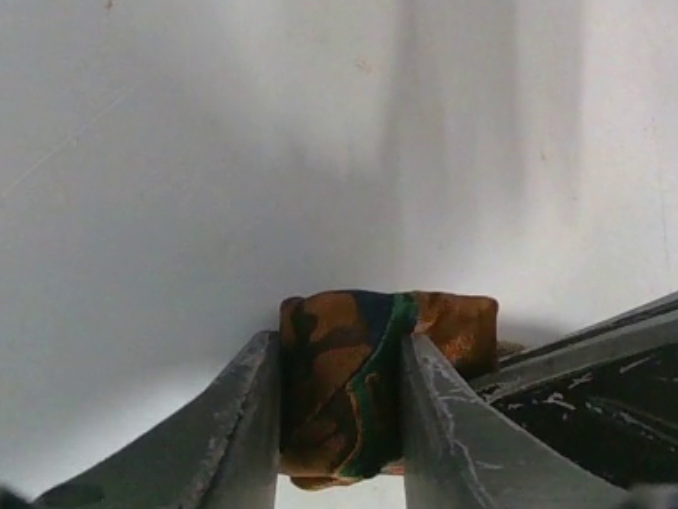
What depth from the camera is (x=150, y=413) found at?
0.142 m

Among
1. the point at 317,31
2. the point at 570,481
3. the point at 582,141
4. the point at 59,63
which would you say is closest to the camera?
the point at 570,481

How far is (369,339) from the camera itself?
5.44 inches

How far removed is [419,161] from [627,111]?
0.099m

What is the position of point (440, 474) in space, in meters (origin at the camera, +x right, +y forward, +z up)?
(0.011, 0.080, -0.023)

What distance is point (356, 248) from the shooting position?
0.174m

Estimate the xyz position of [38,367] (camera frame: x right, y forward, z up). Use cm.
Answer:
(-5.0, 12.9, -1.9)

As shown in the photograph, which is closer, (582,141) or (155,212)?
(155,212)

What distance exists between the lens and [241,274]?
0.505 ft

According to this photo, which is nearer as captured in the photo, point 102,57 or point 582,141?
point 102,57

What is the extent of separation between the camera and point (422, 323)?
0.476 ft

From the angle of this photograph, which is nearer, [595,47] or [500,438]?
[500,438]

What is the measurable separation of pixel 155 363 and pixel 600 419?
83mm

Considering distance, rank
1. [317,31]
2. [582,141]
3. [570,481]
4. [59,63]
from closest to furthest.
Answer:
1. [570,481]
2. [59,63]
3. [317,31]
4. [582,141]

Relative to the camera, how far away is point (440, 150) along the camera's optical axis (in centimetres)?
19.0

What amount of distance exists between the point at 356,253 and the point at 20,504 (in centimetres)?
13.9

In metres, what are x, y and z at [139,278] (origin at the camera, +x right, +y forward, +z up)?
(-0.036, 0.140, -0.004)

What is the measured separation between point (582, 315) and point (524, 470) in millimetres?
167

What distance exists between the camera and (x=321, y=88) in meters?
0.165

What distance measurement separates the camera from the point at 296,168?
161 millimetres

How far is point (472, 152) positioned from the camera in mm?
198

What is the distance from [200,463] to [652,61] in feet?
0.751

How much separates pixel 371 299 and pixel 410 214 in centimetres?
4.8
